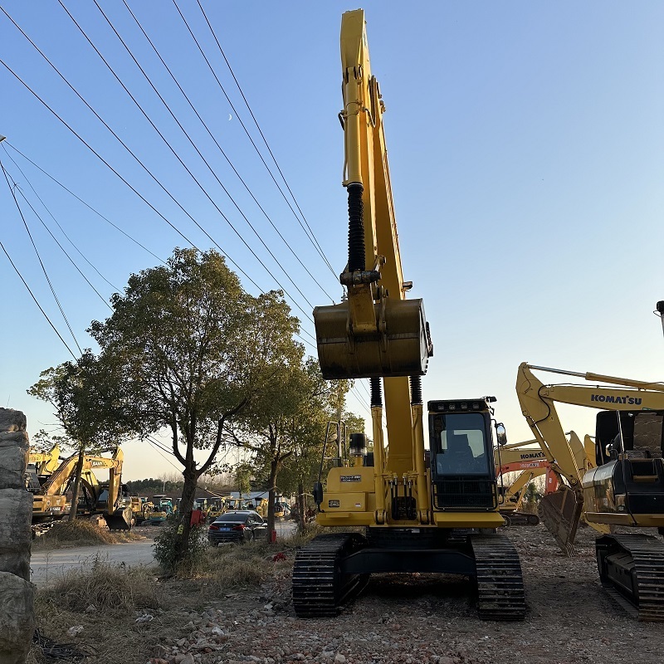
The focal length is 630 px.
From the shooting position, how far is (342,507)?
10242 mm

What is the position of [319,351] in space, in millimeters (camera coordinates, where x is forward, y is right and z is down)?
(7777, -158, 239)

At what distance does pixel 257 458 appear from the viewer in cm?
2091

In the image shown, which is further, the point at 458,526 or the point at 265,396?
the point at 265,396

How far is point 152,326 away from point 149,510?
31195 millimetres

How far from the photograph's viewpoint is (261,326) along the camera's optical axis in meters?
15.4

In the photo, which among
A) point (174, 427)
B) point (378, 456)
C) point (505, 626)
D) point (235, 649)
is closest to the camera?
point (235, 649)

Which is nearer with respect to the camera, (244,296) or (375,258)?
(375,258)

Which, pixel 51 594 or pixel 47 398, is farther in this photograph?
pixel 47 398

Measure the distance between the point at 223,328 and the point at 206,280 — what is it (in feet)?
3.91

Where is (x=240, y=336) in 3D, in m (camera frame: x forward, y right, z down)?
(14.66, -2.12, 0.11)

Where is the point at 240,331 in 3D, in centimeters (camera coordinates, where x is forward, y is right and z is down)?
(1467, -212, -1)

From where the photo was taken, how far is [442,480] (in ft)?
32.6

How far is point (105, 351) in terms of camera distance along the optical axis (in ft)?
46.9

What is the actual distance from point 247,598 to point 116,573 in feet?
7.49

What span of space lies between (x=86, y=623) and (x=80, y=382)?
10.6 meters

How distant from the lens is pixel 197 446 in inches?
569

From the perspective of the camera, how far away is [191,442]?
14.1 meters

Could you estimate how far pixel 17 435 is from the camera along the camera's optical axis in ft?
17.0

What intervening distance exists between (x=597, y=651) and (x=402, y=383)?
203 inches

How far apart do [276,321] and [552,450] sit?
7.90 m

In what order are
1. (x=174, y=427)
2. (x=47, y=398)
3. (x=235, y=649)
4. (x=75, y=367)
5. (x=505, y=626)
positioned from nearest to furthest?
(x=235, y=649) < (x=505, y=626) < (x=174, y=427) < (x=75, y=367) < (x=47, y=398)

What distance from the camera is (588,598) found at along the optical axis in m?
10.4
